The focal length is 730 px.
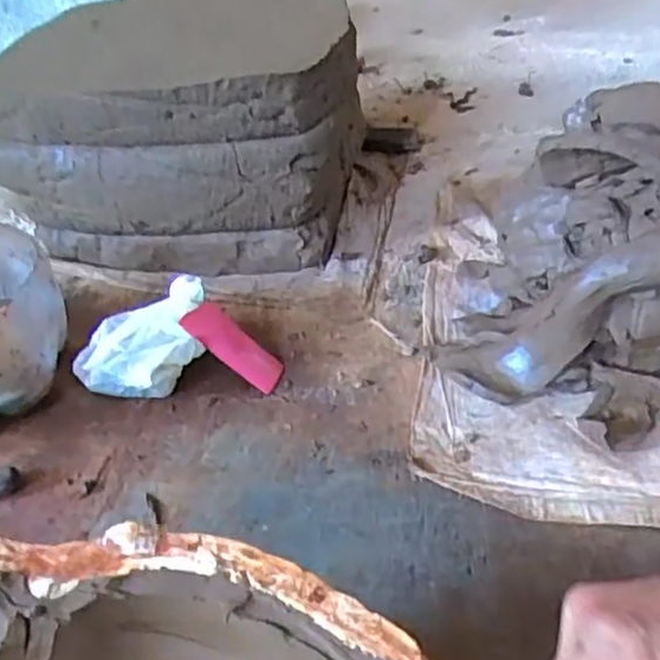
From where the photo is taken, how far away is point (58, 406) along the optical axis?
0.711m

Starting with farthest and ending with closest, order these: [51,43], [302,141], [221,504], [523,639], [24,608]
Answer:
1. [51,43]
2. [302,141]
3. [221,504]
4. [523,639]
5. [24,608]

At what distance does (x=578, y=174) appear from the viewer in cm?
62.5

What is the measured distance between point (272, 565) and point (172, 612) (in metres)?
0.059

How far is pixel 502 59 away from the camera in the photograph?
136.9 centimetres

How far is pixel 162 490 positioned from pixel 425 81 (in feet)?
3.092

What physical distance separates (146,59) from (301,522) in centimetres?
65.1

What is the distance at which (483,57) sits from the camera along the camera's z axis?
137.7cm

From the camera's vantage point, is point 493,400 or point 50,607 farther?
point 493,400

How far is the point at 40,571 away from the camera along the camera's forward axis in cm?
38.5

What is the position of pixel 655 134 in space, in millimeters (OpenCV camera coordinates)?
(257, -155, 586)

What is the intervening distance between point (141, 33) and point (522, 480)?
735mm

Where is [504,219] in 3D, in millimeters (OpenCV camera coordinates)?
(188, -119, 797)

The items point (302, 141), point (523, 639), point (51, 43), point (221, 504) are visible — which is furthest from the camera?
point (51, 43)

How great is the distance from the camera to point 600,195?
0.622 m

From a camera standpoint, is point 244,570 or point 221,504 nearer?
point 244,570

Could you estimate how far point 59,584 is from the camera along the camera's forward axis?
15.00 inches

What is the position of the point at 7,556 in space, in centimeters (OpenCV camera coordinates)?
(-17.4, 12.2, 39.0)

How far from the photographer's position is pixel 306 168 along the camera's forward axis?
30.86 inches

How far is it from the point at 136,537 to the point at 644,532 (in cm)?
38.1

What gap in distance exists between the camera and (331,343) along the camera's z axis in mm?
758

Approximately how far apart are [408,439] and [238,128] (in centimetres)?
36.3

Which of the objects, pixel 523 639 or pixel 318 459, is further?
pixel 318 459
